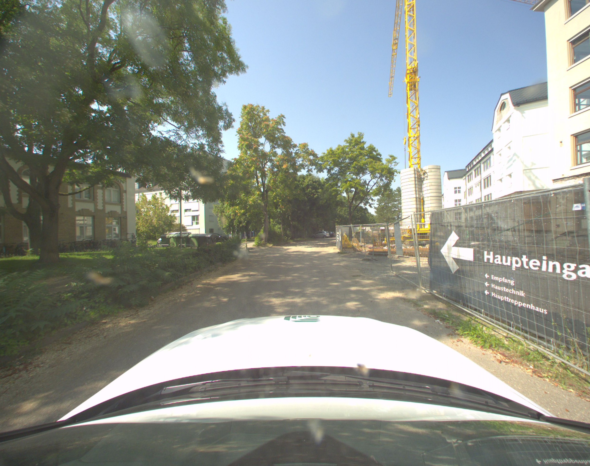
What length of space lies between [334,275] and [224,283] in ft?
12.6

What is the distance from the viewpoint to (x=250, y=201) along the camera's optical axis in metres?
22.2

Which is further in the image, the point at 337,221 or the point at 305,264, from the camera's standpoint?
the point at 337,221

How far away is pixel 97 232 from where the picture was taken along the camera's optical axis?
20568 millimetres

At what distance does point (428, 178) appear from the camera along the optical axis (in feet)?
59.0

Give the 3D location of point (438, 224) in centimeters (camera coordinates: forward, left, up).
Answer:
(463, -292, 14)

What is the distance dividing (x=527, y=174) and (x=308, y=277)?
36496mm

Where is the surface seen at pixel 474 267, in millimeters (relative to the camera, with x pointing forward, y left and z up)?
(3790, -3007, -614)

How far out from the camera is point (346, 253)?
15372mm

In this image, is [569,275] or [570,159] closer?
[569,275]

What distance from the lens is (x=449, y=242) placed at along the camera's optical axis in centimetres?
440

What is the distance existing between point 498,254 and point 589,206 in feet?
3.94

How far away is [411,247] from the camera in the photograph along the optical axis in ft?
19.2

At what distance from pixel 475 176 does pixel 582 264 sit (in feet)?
233

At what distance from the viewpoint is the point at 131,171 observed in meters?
5.01

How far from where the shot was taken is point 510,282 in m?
3.13

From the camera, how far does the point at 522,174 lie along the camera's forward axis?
28406 millimetres

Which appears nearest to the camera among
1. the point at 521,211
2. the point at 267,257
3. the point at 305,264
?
the point at 521,211

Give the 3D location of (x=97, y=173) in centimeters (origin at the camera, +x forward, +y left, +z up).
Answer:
(745, 680, 195)

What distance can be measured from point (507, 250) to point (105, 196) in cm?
2885

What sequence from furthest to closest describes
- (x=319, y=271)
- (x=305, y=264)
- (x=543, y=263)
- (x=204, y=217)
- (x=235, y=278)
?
(x=204, y=217)
(x=305, y=264)
(x=319, y=271)
(x=235, y=278)
(x=543, y=263)

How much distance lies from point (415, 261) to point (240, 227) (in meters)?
34.2

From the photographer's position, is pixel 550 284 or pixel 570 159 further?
pixel 570 159
